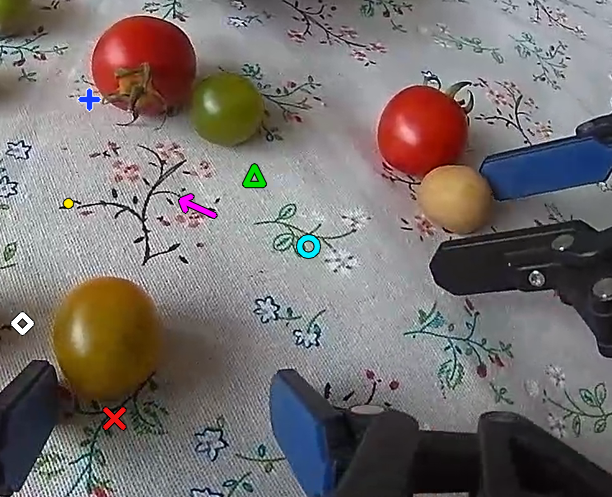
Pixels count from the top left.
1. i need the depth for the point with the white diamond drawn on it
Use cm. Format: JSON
{"result_cm": 16.1}
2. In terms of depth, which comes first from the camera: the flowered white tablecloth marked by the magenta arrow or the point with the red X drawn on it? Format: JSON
{"result": "point with the red X drawn on it"}
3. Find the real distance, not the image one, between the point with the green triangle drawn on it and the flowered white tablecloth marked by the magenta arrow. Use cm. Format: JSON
{"result_cm": 3.0}
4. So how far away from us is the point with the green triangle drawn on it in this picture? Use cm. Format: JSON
{"result_cm": 22.0}
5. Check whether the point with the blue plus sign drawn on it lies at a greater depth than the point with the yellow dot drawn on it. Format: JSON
{"result": true}
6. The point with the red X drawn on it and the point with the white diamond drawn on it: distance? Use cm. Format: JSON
{"result_cm": 3.9}
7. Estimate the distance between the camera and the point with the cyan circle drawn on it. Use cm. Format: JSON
{"result_cm": 20.6}
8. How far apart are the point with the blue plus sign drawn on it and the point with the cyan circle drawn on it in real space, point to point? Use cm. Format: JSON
{"result_cm": 10.2}
